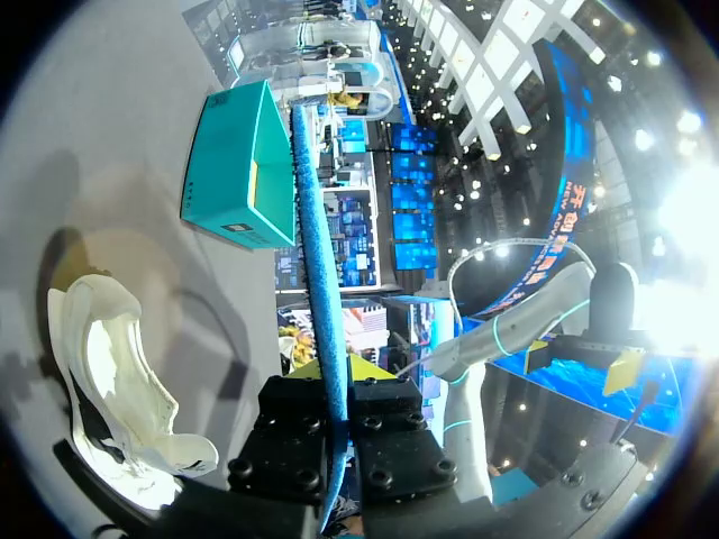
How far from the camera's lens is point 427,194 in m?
6.625

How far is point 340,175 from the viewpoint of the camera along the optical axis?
6.466 metres

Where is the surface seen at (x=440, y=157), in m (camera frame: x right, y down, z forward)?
(2.746, -3.440, 6.423)

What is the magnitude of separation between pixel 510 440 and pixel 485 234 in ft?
16.608

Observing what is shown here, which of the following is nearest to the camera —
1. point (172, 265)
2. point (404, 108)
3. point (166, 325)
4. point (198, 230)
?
point (166, 325)

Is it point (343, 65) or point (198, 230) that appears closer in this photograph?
point (198, 230)

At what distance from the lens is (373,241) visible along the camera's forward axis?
257.59 inches

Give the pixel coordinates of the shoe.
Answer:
[108,382]

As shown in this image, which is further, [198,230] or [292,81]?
[292,81]

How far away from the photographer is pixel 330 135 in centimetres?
576.0

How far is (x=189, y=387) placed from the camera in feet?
1.005

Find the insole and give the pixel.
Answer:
(316, 258)

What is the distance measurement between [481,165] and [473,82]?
7.433 feet

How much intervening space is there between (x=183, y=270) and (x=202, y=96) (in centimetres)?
36.6

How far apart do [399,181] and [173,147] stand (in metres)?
6.959

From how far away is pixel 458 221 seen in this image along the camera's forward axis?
6110 millimetres

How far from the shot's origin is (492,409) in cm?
420.6

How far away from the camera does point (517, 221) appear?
4.039 m

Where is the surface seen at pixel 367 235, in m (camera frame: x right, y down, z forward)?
(0.439, -0.937, 6.555)
